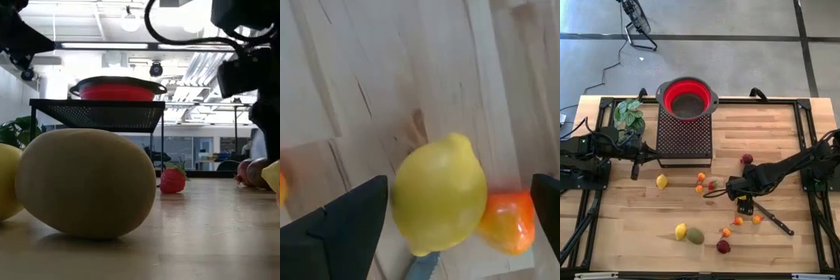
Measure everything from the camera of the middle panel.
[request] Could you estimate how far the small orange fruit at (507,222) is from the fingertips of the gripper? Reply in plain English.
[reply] The fingertips are 3 centimeters from the small orange fruit at (507,222).
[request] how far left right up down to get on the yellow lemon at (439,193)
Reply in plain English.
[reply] About 1 centimeter left and 0 centimeters down.
